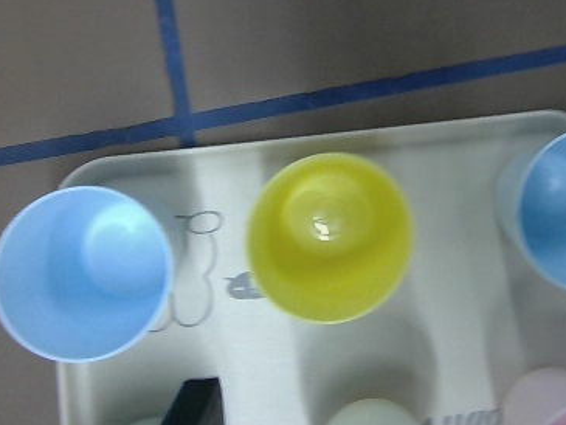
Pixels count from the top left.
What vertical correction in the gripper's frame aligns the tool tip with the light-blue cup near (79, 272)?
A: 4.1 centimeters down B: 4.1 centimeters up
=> A
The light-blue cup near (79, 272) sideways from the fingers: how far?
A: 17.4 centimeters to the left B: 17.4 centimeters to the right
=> A
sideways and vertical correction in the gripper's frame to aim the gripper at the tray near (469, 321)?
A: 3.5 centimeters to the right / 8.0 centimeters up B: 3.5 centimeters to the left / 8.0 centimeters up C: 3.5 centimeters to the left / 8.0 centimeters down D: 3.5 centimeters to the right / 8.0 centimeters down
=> D
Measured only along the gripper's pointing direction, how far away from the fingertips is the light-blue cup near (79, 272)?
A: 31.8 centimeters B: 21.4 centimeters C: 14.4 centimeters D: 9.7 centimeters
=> B
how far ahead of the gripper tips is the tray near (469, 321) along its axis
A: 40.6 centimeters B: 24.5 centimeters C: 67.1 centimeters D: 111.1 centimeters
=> B
